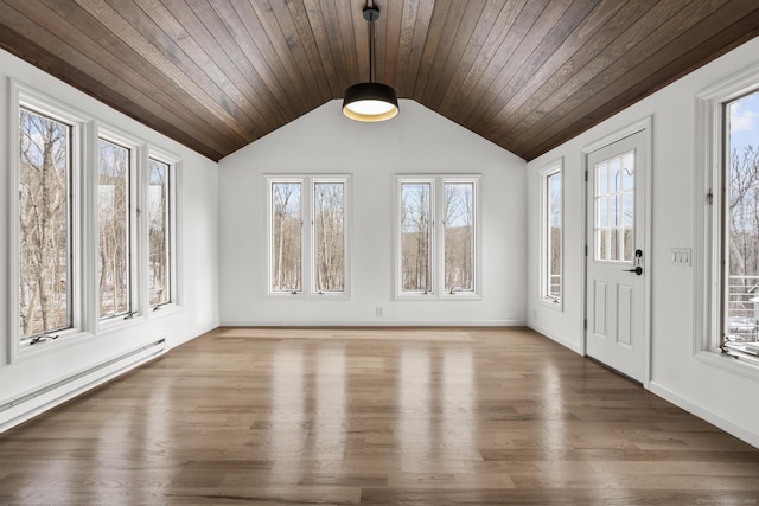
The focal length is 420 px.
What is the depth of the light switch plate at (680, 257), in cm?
296.1
